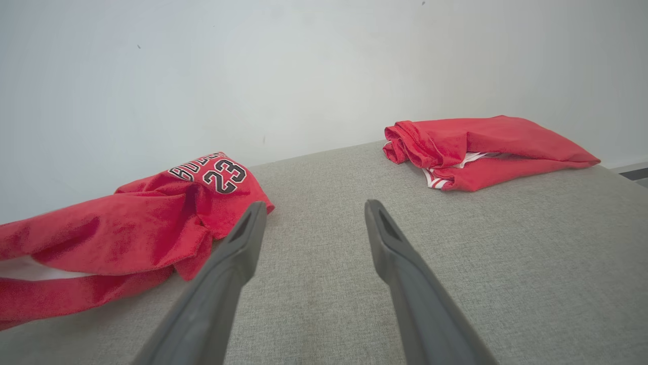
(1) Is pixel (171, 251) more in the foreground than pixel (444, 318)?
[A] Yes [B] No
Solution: [B]
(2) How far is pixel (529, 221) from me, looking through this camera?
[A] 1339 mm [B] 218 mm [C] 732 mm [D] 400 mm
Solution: [B]
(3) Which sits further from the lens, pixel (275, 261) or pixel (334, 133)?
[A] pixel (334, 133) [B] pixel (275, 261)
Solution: [A]
